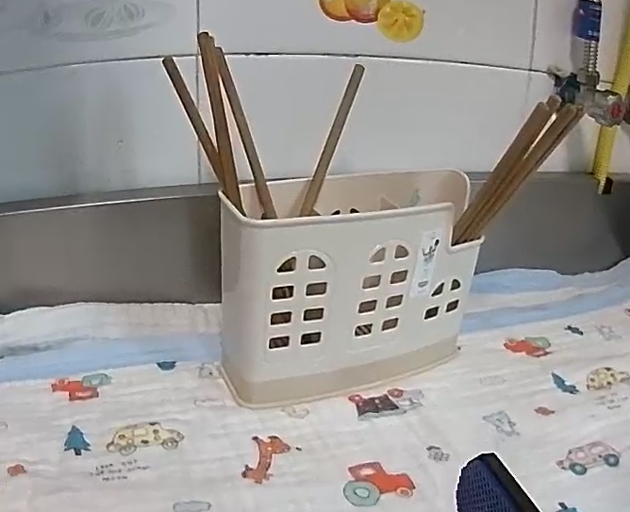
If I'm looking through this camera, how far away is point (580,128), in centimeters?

About 59.5 cm

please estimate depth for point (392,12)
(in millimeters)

About 470 mm

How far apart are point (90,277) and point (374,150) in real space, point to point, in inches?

About 10.7 in

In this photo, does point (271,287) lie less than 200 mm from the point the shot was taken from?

No

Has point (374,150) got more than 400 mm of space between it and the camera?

Yes

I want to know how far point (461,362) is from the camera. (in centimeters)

About 46.5 cm

